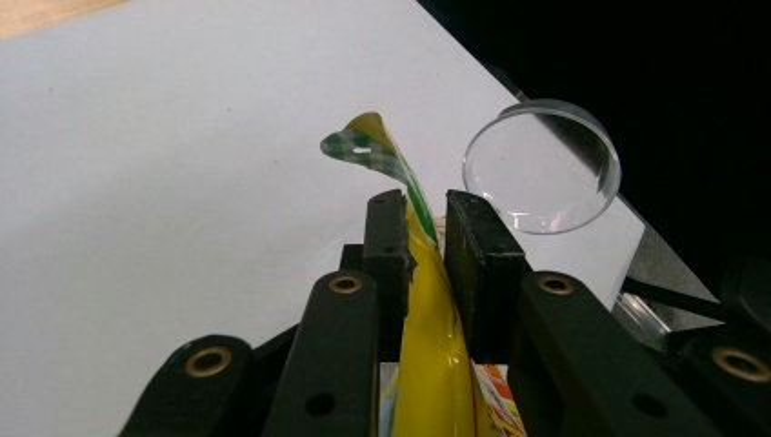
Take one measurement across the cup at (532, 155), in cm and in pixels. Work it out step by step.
Actual size: about 7.5 cm
Endpoints: (496, 119), (594, 217)
Apparent size = sqrt((594 - 496)^2 + (217 - 119)^2) = 139 px
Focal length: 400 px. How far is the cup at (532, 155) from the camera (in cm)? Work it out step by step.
Depth = focal length * actual size / apparent size = 400 * 7.5 / 139 = 21.6 cm
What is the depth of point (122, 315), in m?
0.237
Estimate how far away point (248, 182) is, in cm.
30.1
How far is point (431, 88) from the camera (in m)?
0.420
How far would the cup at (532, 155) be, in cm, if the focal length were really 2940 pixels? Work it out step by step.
Depth = focal length * actual size / apparent size = 2940 * 7.5 / 139 = 158.6 cm
